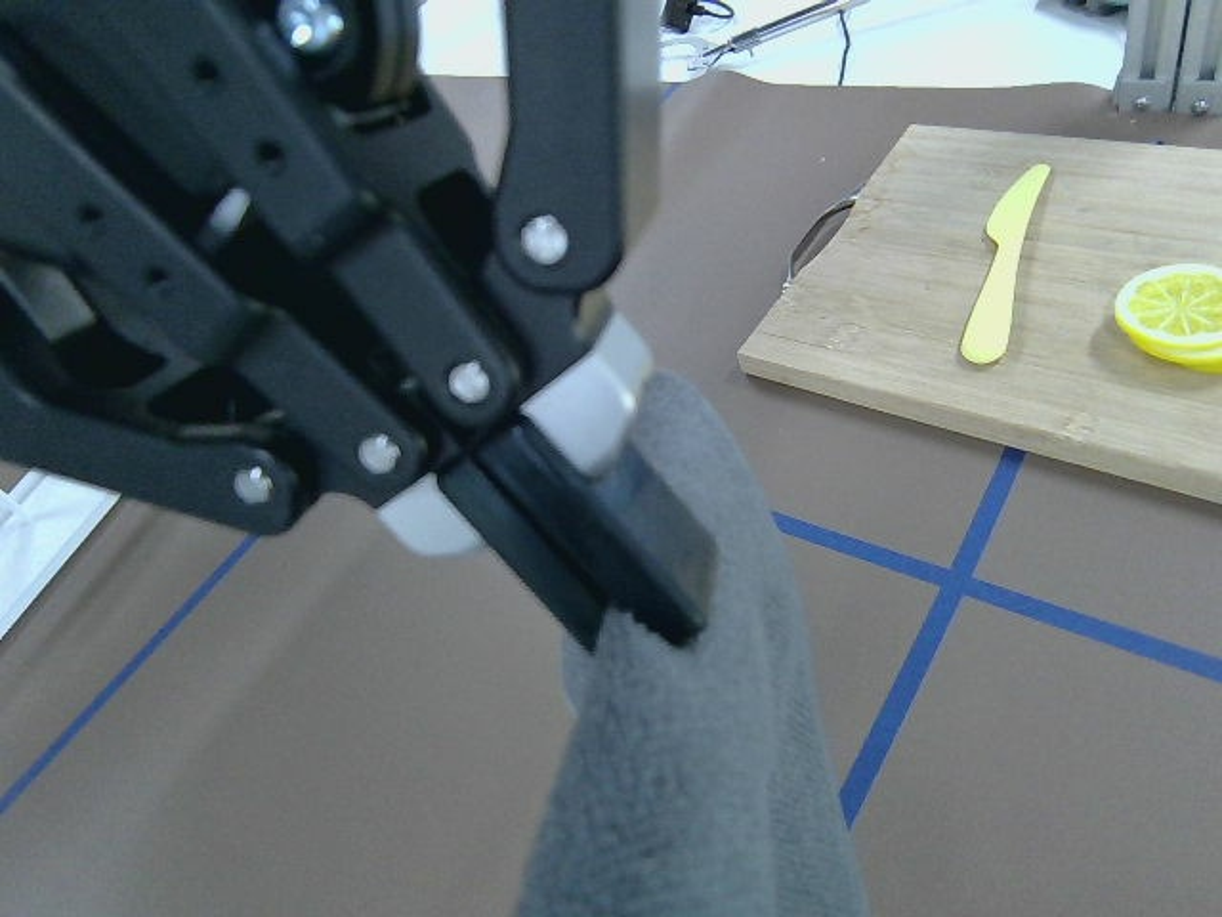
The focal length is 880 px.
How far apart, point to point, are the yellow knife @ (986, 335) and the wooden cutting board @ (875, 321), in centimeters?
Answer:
6.2 centimeters or so.
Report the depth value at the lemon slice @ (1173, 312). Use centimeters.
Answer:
41.9 centimeters or so.
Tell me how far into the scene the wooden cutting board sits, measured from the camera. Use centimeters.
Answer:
50.3 centimeters, roughly.
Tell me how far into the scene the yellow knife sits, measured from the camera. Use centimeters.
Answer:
Somewhere near 46.4 centimeters.
